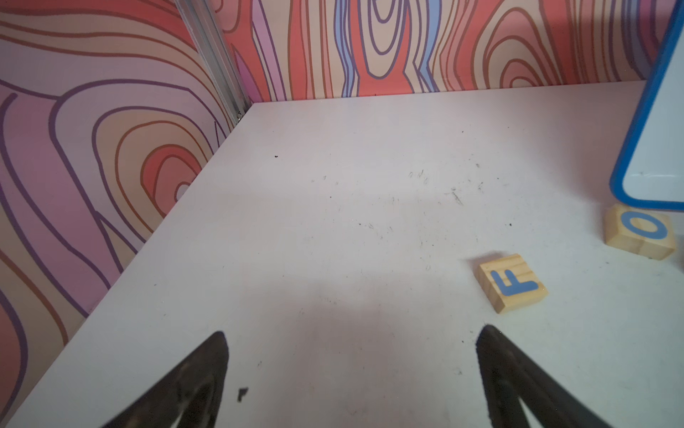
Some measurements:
**Compared with the jaws, is the block seen at x=514, y=289 on the left or the right?
1. left 2. right**
2.

**How much more must the gripper move forward for its fingers to be level with the block seen at x=514, y=289?
1. 2.1 inches 2. 1.3 inches 3. 3.4 inches**
1.

